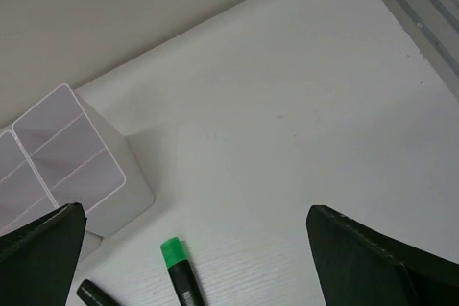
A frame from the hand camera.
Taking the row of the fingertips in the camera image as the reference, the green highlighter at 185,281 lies below it.
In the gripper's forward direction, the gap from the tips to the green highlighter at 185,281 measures 91 mm.
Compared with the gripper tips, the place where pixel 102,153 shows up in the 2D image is higher.
